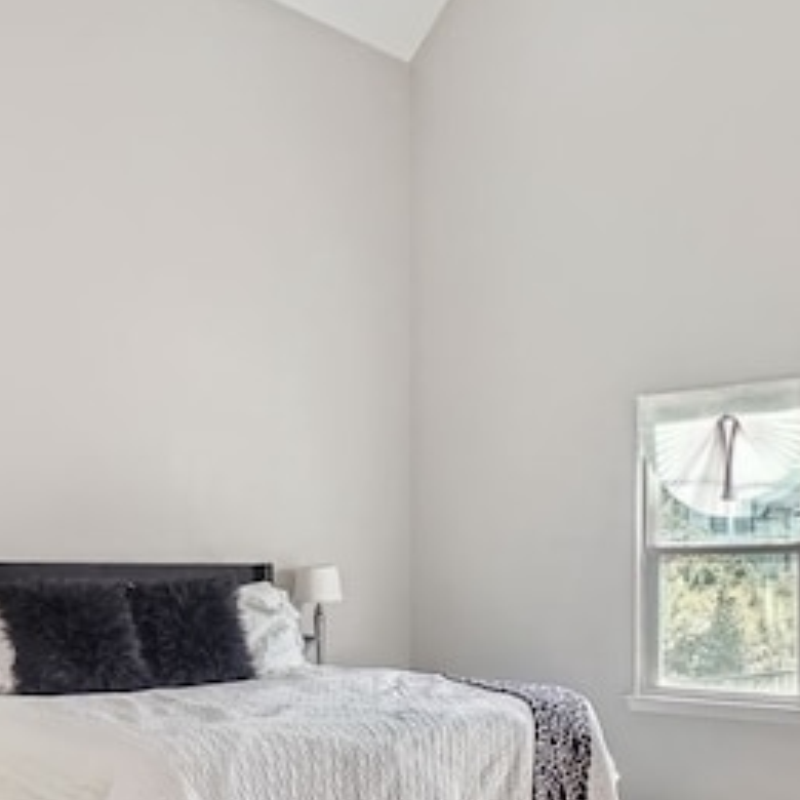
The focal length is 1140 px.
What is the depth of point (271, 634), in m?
4.555
